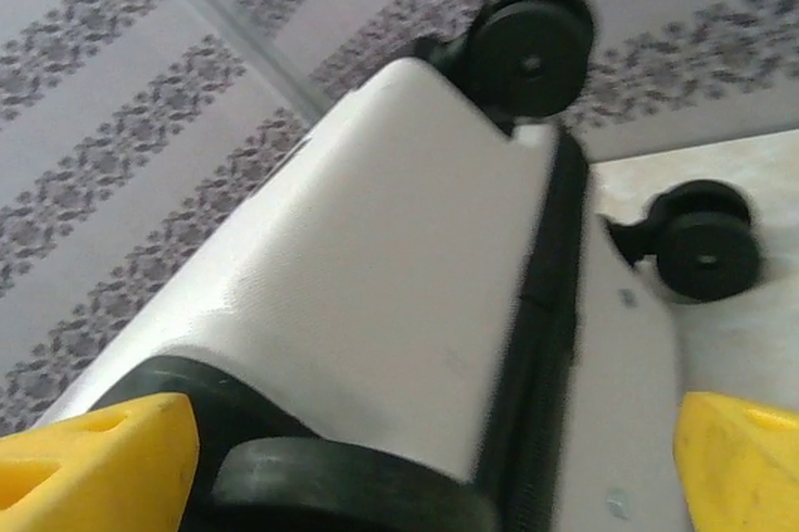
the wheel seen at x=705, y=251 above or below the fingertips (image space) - Above
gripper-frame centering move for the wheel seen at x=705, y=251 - Right 14.9 cm, down 9.1 cm
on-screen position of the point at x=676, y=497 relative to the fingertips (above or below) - Below
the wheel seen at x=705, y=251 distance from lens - 31.9 cm
